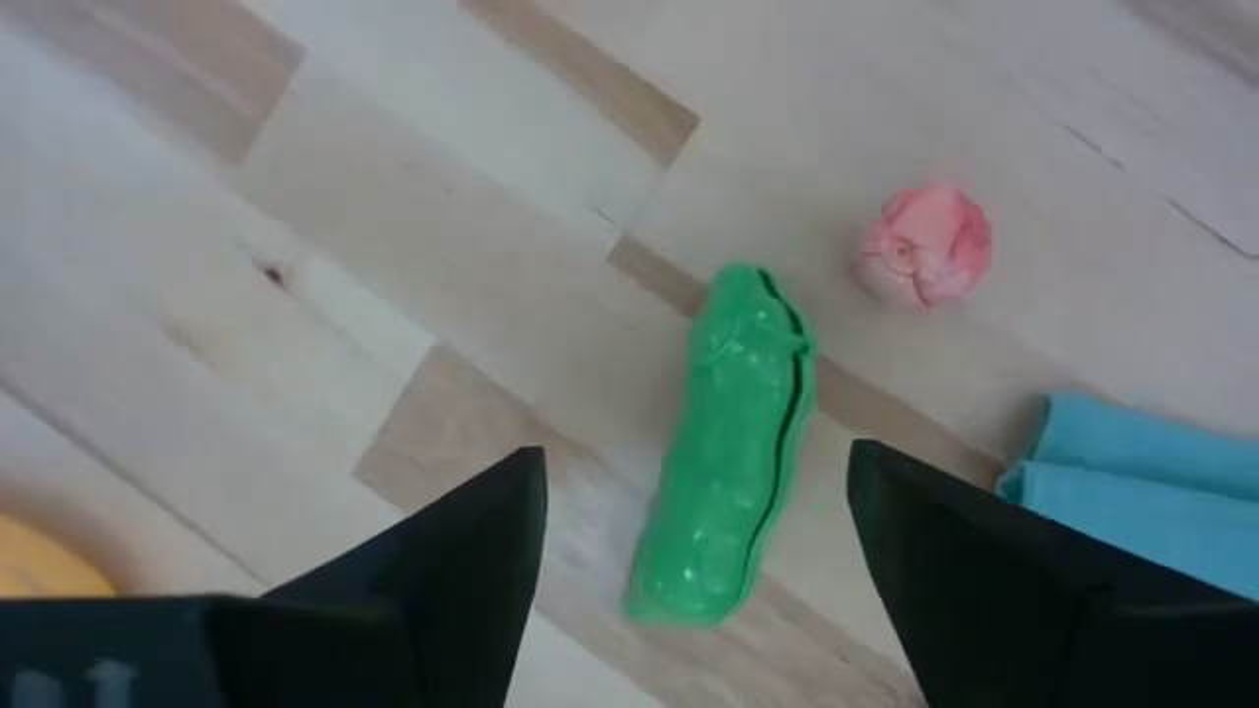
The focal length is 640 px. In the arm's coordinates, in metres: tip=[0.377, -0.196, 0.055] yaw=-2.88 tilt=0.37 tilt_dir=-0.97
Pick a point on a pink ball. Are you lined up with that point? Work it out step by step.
Pink ball: pixel (923, 242)
Where the gripper would land: (701, 446)
Gap right in the picture ≈ 0.048 m
Gap up in the picture ≈ 0.044 m
Picture right, in the arm's axes = (cos(yaw), sin(yaw)) = (cos(-2.88), sin(-2.88)) = (-0.966, -0.259)
Picture up, in the arm's axes = (-sin(yaw), cos(yaw)) = (0.259, -0.966)
Move = gap right × picture right + gap up × picture up = 0.048 × (-0.966, -0.259) + 0.044 × (0.259, -0.966) = (-0.035, -0.055) m
Goal = tip + move = (0.377, -0.196) + (-0.035, -0.055) = (0.342, -0.251) m
Length of the move = √((-0.035)² + (-0.055)²) = 0.065 m
Lined up (within 0.02 m)? 0.065 ≥ 0.02, so no
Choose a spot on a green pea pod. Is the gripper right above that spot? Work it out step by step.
Green pea pod: pixel (724, 451)
Where the gripper would land: (701, 446)
Gap right in the picture ≈ 0.006 m
Gap up in the picture ≈ -0.002 m
Picture right, in the arm's axes = (cos(yaw), sin(yaw)) = (cos(-2.88), sin(-2.88)) = (-0.966, -0.259)
Picture up, in the arm's axes = (-sin(yaw), cos(yaw)) = (0.259, -0.966)
Move = gap right × picture right + gap up × picture up = 0.006 × (-0.966, -0.259) + (-0.002) × (0.259, -0.966) = (-0.006, 0.000) m
Goal = tip + move = (0.377, -0.196) + (-0.006, 0.000) = (0.371, -0.196) m
Length of the move = √((-0.006)² + 0.000²) = 0.006 m
Lined up (within 0.02 m)? 0.006 < 0.02, so yes
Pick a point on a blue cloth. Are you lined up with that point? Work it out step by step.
Blue cloth: pixel (1161, 492)
Where the gripper would land: (701, 446)
Gap right in the picture ≈ 0.102 m
Gap up in the picture ≈ -0.012 m
Picture right, in the arm's axes = (cos(yaw), sin(yaw)) = (cos(-2.88), sin(-2.88)) = (-0.966, -0.259)
Picture up, in the arm's axes = (-sin(yaw), cos(yaw)) = (0.259, -0.966)
Move = gap right × picture right + gap up × picture up = 0.102 × (-0.966, -0.259) + (-0.012) × (0.259, -0.966) = (-0.102, -0.015) m
Goal = tip + move = (0.377, -0.196) + (-0.102, -0.015) = (0.275, -0.211) m
Length of the move = √((-0.102)² + (-0.015)²) = 0.103 m
Lined up (within 0.02 m)? 0.103 ≥ 0.02, so no
